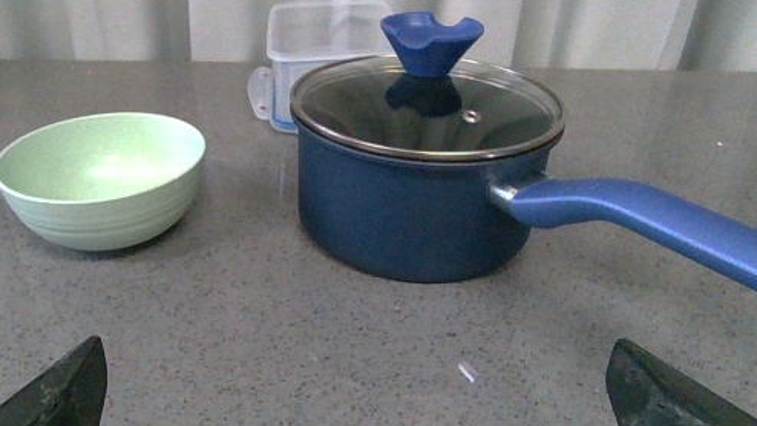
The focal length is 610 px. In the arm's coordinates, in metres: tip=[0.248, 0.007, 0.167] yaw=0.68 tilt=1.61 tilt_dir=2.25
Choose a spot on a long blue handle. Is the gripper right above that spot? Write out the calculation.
Long blue handle: pixel (645, 229)
Going straight down, the gripper lands: below the picture
Error right in the picture ≈ 0.141 m
Error up in the picture ≈ 0.152 m
Picture right, in the arm's axes = (cos(yaw), sin(yaw)) = (cos(0.68), sin(0.68)) = (0.778, 0.629)
Picture up, in the arm's axes = (-sin(yaw), cos(yaw)) = (-0.629, 0.778)
Move = error right × picture right + error up × picture up = 0.141 × (0.778, 0.629) + 0.152 × (-0.629, 0.778) = (0.014, 0.207) m
Target = tip + move = (0.248, 0.007) + (0.014, 0.207) = (0.262, 0.214) m
Length of the move = √(0.014² + 0.207²) = 0.207 m
Lined up (within 0.02 m)? 0.207 ≥ 0.02, so no
